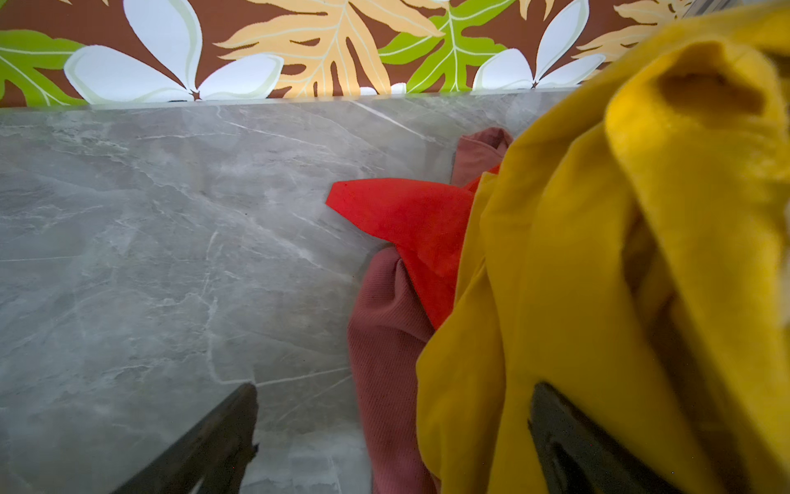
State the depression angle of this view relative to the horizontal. 58°
